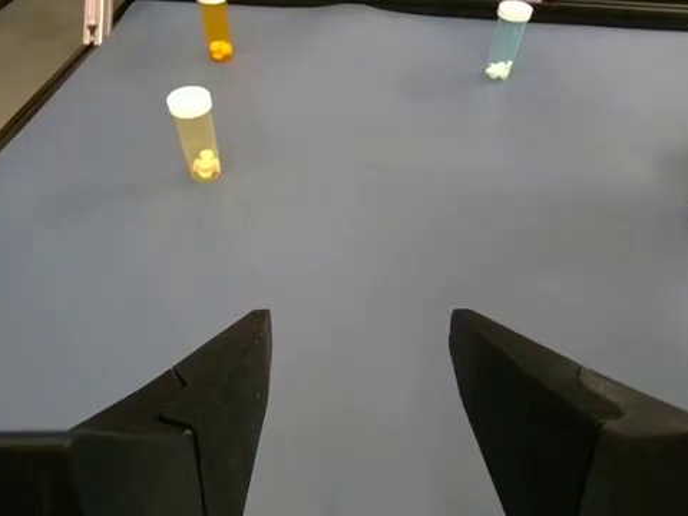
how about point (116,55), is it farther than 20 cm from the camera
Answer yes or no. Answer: Yes
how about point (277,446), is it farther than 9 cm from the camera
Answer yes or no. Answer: Yes
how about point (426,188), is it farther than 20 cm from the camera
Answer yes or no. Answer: Yes
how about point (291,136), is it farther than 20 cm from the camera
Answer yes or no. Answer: Yes
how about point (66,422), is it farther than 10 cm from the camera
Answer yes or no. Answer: Yes
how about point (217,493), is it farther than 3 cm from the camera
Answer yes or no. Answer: Yes
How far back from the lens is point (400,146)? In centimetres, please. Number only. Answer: 36.0
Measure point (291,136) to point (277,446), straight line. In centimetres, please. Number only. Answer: 23.7
